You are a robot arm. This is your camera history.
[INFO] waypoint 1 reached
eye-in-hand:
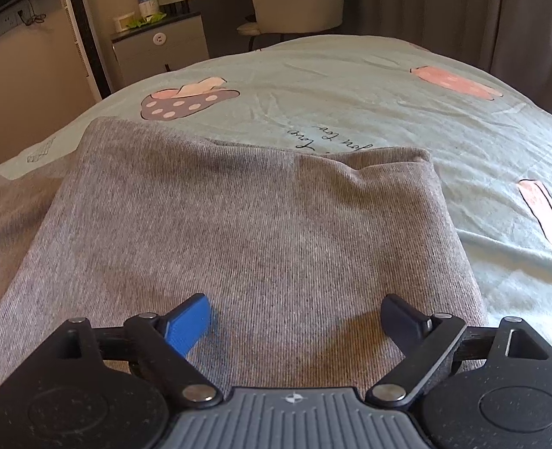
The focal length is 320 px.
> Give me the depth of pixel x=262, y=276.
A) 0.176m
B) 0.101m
A)
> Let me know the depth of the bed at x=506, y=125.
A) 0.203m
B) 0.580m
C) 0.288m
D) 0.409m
C)
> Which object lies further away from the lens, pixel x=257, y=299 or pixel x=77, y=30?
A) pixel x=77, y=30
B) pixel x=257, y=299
A)
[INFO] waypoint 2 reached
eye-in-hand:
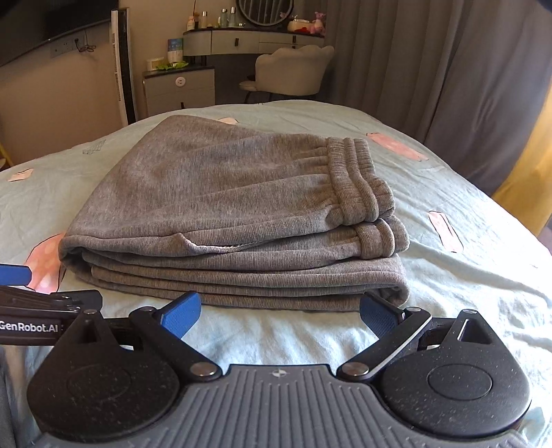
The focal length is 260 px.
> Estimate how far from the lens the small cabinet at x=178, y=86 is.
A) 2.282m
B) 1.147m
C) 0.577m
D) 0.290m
B)
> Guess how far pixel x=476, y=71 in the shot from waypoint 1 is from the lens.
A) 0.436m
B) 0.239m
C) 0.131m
A)
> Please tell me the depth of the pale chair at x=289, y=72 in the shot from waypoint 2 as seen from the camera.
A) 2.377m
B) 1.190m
B)
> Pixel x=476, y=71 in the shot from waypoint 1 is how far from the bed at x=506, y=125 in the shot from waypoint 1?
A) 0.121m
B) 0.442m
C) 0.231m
C)
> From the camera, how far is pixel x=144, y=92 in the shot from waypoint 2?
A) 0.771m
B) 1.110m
B)
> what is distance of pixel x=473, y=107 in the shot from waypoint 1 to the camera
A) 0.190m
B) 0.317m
B)
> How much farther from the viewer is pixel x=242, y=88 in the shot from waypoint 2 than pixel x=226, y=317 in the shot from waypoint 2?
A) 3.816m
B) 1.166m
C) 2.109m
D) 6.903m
B)
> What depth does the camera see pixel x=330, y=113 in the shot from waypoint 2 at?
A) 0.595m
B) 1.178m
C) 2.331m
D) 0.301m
A)
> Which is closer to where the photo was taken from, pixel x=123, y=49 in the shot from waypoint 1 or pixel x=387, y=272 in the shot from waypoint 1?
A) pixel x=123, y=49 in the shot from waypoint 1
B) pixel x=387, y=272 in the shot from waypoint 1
B)
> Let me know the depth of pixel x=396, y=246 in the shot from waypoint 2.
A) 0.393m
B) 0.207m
B)
